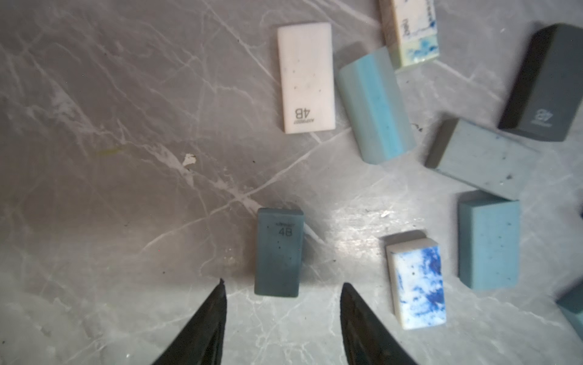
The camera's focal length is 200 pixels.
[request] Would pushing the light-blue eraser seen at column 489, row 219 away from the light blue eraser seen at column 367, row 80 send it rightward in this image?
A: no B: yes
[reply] B
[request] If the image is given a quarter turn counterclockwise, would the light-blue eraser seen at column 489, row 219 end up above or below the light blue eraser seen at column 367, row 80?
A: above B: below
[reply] A
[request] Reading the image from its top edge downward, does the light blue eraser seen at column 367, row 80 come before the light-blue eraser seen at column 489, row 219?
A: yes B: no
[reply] A
